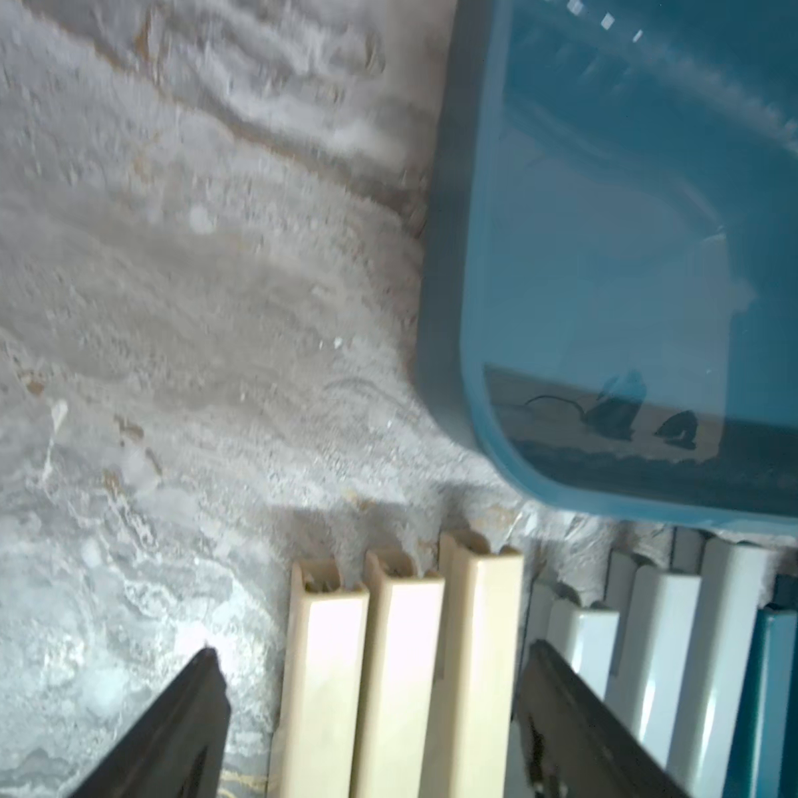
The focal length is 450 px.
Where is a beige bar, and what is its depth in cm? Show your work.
Location: (312, 746)
Edges: (283, 677), (359, 685)
Span in pixels = sqrt((359 - 283)^2 + (685 - 677)^2) = 76 px
Physical span: about 2.9 cm
Depth = focal length * physical span / span in pixels = 450 * 2.9 / 76 = 17.2 cm
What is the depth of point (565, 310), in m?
0.226
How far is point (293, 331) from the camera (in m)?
0.190
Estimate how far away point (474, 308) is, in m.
0.130
